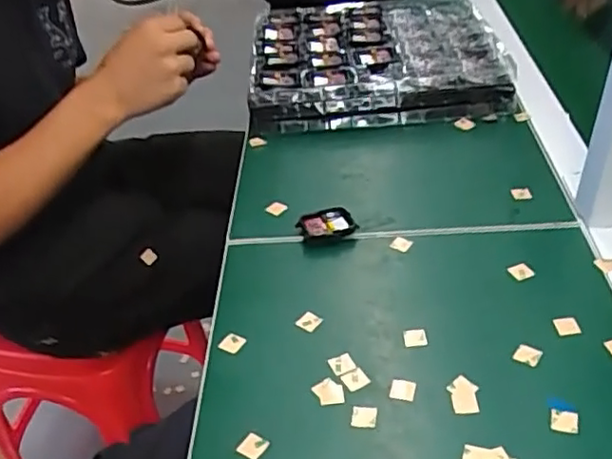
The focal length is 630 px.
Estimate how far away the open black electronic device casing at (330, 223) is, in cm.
53.9
